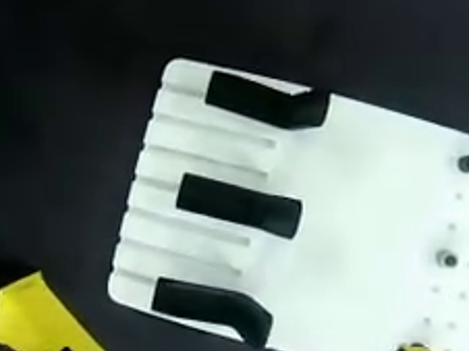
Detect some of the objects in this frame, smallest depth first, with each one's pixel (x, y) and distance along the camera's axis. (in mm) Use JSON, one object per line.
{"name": "black plastic handle", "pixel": [237, 310], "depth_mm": 237}
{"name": "black plastic handle", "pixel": [204, 196], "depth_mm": 239}
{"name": "black plastic handle", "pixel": [262, 102], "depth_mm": 244}

